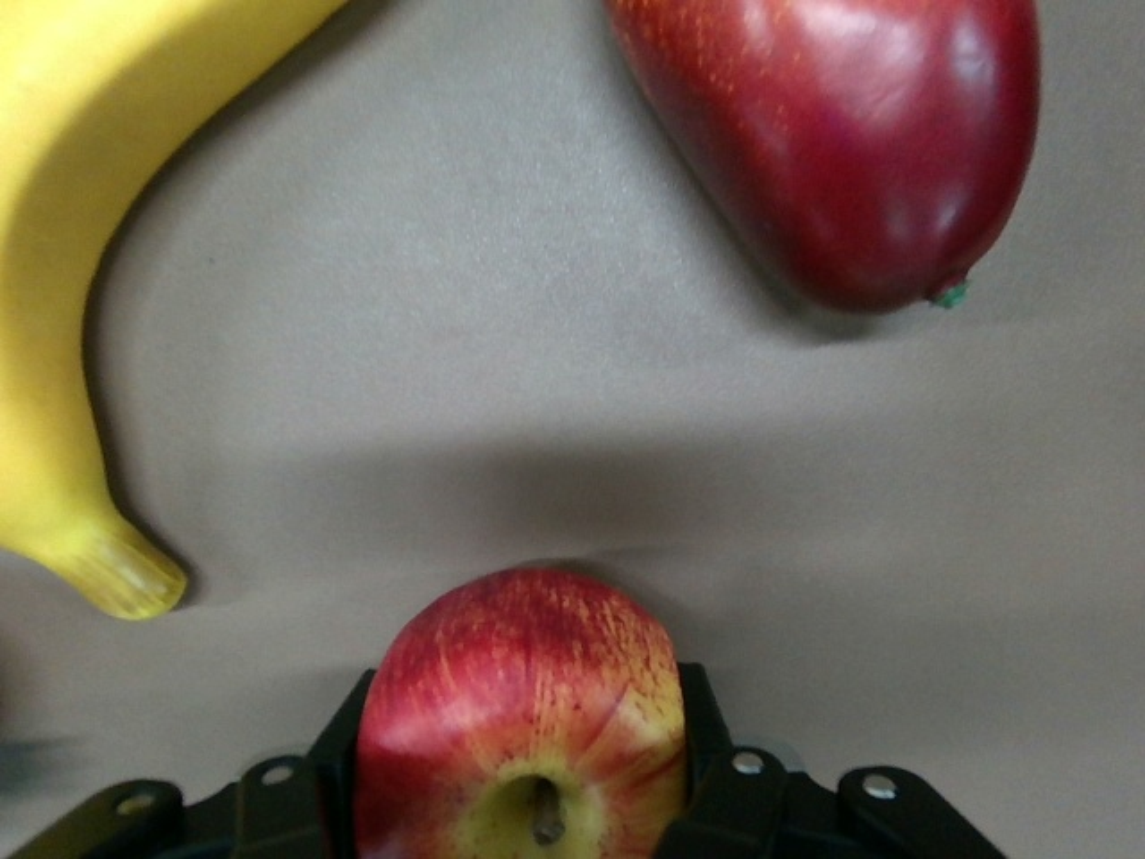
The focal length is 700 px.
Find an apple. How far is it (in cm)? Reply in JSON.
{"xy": [523, 725], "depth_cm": 11.9}
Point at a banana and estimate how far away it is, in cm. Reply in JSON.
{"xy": [110, 81], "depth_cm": 13.1}
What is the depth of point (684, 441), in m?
0.170
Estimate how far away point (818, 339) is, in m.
0.166
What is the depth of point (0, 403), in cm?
14.2
